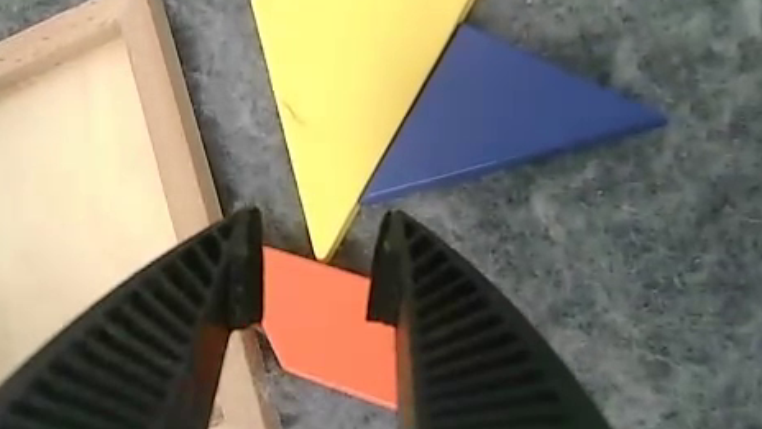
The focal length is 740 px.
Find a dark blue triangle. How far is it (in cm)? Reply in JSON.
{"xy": [493, 109], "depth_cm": 16.6}
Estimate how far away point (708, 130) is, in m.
0.158
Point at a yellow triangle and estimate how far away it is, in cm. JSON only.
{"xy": [355, 30], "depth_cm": 17.9}
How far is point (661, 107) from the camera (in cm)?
16.1
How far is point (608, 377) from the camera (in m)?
0.158
